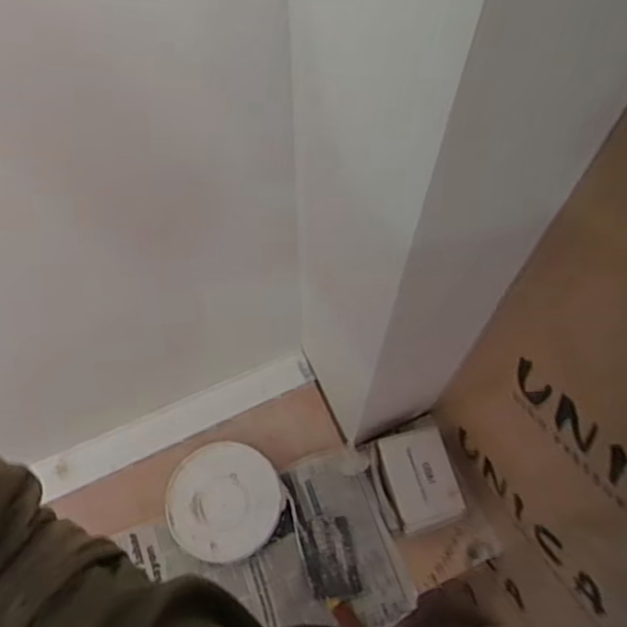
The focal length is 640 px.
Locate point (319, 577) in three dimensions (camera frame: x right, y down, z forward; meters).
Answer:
(0.009, 0.391, 0.945)

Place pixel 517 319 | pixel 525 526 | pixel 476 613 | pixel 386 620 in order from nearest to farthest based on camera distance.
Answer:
pixel 517 319 < pixel 525 526 < pixel 386 620 < pixel 476 613

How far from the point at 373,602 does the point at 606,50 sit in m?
0.809

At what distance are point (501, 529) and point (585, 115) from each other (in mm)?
673

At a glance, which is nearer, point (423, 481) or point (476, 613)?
point (423, 481)

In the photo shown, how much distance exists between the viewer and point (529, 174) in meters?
0.559

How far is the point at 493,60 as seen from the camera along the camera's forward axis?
641mm

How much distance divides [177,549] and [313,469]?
236 mm

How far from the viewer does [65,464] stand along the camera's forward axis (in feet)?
3.361

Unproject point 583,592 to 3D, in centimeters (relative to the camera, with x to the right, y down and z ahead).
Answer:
(32.5, 33.6, 76.9)

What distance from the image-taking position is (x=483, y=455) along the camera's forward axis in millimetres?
896

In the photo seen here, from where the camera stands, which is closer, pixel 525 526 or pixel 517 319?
pixel 517 319

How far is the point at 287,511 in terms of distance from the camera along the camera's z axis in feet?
3.195

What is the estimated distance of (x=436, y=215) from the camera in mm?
745

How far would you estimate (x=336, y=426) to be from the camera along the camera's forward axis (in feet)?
3.474

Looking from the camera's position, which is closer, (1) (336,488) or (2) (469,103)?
(2) (469,103)

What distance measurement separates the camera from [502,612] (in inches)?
44.11

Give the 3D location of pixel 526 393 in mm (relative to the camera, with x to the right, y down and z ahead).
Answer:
(232, 87, 694)

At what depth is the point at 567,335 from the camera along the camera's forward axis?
0.532 m

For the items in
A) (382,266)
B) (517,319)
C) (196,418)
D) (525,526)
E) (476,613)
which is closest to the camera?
(382,266)

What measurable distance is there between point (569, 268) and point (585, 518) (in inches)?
13.91

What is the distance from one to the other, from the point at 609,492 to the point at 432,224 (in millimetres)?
346

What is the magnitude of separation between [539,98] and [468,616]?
1.243 m
